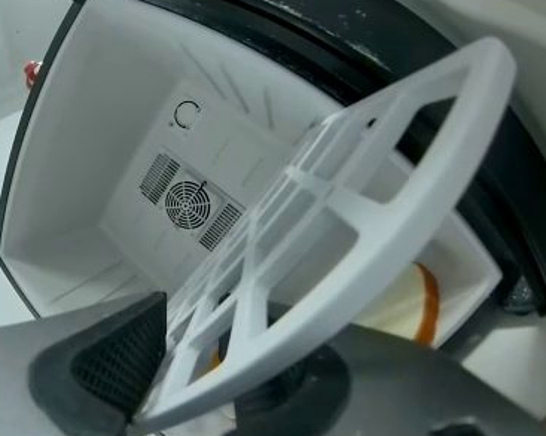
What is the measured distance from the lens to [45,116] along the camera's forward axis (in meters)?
0.135

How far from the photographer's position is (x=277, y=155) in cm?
32.7

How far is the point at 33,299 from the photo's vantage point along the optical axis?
0.595ft

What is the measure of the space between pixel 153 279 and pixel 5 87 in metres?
2.256

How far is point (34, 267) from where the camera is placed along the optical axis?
205 millimetres

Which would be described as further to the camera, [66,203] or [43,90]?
[66,203]

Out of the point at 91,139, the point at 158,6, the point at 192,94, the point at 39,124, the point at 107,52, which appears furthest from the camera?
the point at 192,94

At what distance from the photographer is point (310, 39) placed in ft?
0.263

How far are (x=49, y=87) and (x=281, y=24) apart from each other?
0.222 m

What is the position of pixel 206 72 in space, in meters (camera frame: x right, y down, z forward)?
(-0.059, -0.146, 0.190)

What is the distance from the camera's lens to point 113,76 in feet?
0.610

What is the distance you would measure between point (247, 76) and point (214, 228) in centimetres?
25.8

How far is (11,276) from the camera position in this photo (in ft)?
0.568

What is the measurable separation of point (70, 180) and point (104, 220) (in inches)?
6.08

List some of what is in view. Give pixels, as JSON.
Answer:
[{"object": "shelf", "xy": [359, 170]}]

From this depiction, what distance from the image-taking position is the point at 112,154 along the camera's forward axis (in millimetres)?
279

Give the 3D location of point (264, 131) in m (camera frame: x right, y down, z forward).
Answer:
(-0.009, -0.124, 0.317)

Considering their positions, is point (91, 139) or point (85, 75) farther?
point (91, 139)
